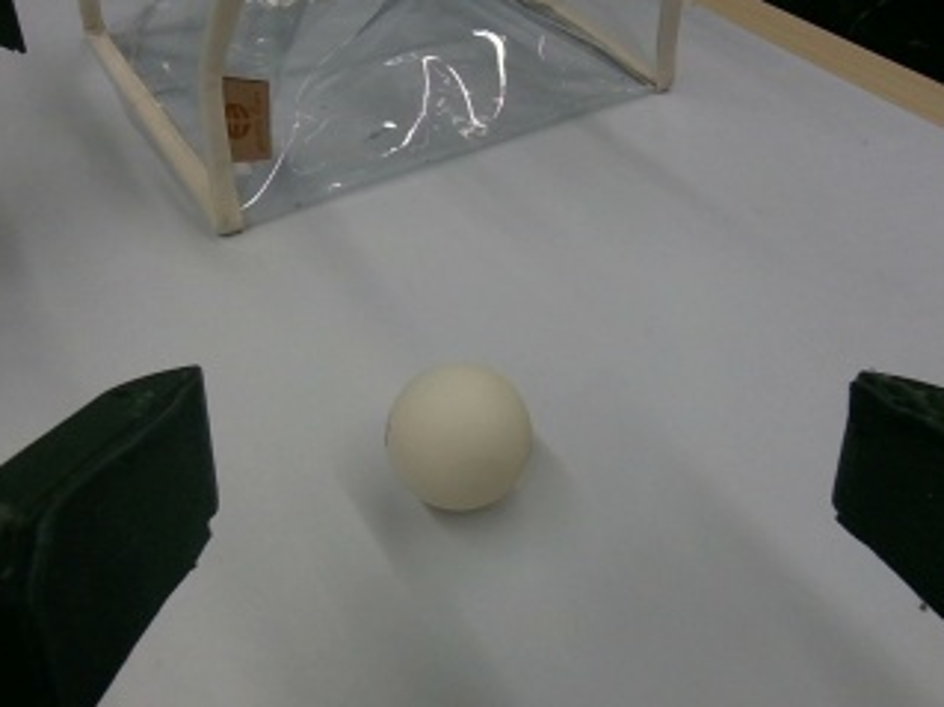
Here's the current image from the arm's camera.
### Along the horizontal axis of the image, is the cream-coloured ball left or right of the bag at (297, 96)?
right

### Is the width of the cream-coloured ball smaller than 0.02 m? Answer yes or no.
no

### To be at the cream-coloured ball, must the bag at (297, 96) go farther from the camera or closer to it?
closer

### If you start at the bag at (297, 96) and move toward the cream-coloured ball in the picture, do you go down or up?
down

